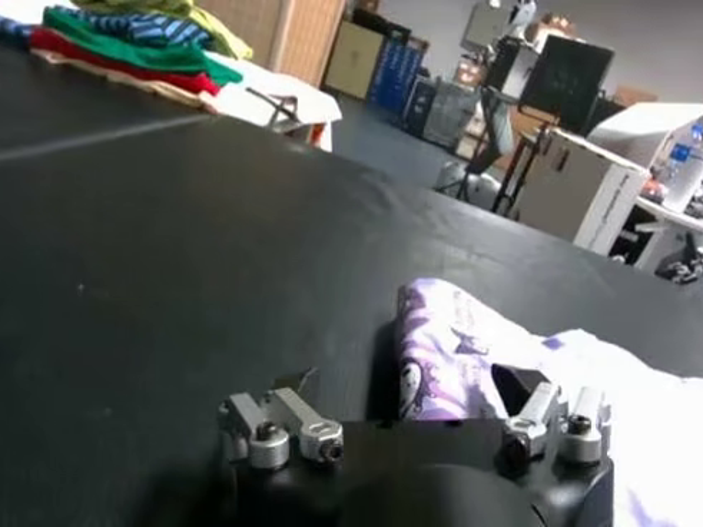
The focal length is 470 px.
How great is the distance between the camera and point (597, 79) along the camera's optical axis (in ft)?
6.359

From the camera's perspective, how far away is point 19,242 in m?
0.267

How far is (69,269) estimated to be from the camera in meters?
0.258

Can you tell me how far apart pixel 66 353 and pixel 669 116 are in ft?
9.355

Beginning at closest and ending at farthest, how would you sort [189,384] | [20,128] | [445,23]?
[189,384] < [20,128] < [445,23]

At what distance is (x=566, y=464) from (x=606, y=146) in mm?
2903

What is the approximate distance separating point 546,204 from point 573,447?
1626 mm

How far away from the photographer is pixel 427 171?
4.653 metres

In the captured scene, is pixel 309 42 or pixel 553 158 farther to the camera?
pixel 309 42

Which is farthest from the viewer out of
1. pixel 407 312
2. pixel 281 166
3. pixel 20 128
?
pixel 281 166

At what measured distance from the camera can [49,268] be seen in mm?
254

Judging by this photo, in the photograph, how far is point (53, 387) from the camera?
0.621 feet

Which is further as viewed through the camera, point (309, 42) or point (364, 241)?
point (309, 42)

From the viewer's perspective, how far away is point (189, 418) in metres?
0.194

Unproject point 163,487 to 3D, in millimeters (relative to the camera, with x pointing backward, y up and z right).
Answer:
(-165, -76, -64)

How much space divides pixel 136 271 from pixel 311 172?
0.982 feet

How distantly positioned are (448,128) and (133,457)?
250.85 inches

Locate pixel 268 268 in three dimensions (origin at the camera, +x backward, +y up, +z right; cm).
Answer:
(-32.3, -0.3, -5.5)

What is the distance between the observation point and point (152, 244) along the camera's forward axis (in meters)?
0.307

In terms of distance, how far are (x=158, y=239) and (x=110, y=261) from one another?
4.1 cm

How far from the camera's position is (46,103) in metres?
0.481

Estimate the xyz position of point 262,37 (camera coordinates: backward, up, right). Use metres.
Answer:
(-2.060, 0.972, -0.377)

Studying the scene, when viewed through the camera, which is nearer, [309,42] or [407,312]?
[407,312]
